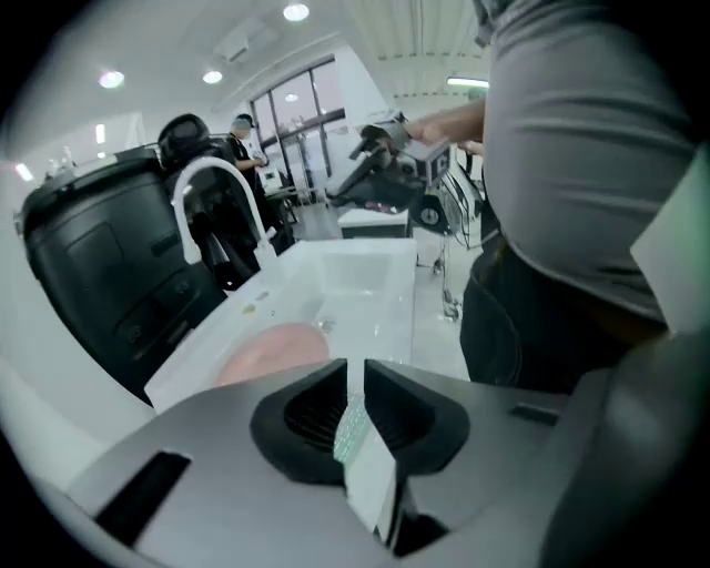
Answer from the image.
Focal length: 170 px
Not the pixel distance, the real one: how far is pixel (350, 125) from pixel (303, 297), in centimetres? approximately 530.9 cm
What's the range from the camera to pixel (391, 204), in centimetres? approximately 23.6 cm
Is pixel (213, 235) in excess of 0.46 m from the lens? yes
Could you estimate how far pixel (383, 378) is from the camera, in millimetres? approximately 86 mm
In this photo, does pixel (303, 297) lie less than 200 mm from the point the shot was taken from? no
